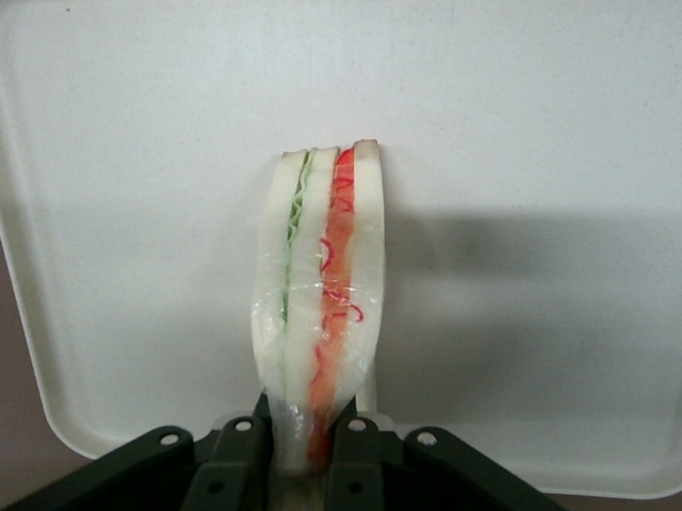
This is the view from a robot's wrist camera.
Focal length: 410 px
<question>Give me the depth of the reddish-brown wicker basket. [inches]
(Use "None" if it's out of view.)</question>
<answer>None</answer>
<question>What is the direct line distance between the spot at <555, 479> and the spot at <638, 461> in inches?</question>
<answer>1.8 in.</answer>
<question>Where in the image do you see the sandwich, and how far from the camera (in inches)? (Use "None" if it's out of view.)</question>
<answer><319, 319>, 5.5 in</answer>
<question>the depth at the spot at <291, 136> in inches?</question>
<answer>7.9 in.</answer>
